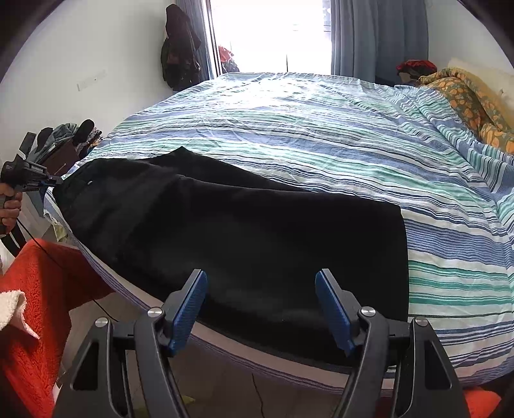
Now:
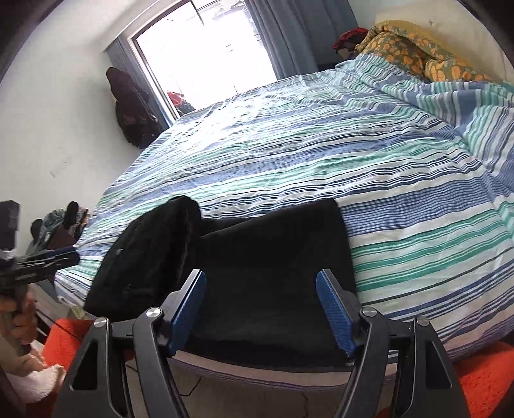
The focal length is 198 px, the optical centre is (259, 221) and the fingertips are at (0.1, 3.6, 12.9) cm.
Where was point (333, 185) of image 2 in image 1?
[391, 194]
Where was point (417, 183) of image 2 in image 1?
[459, 225]
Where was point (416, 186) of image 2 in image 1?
[458, 227]
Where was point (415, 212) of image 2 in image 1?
[454, 249]
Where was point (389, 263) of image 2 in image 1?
[432, 285]
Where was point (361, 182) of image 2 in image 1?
[418, 203]
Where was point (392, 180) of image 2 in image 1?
[441, 213]
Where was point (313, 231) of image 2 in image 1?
[373, 229]
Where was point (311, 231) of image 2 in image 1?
[371, 229]
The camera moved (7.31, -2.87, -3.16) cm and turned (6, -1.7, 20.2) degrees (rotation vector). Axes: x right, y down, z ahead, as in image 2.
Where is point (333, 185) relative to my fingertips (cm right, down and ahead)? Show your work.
In image 1: (391, 194)
Lens distortion: too large to triangulate
Estimated depth ≈ 27.9 cm
Right of the camera ≈ 11.1 cm
Down from the camera ≈ -5.3 cm
Offset = (right, down, depth) - fingertips = (11.1, -5.3, 27.9) - (0.1, 3.6, 12.9) = (11.0, -8.9, 15.0) cm
Between the fingers? no
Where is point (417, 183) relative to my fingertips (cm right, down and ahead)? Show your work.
In image 1: (459, 225)
Lens distortion: too large to triangulate
Estimated depth ≈ 20.6 cm
Right of the camera ≈ 21.8 cm
Down from the camera ≈ -5.2 cm
Offset = (right, down, depth) - fingertips = (21.8, -5.2, 20.6) - (0.1, 3.6, 12.9) = (21.7, -8.8, 7.7) cm
Between the fingers? no
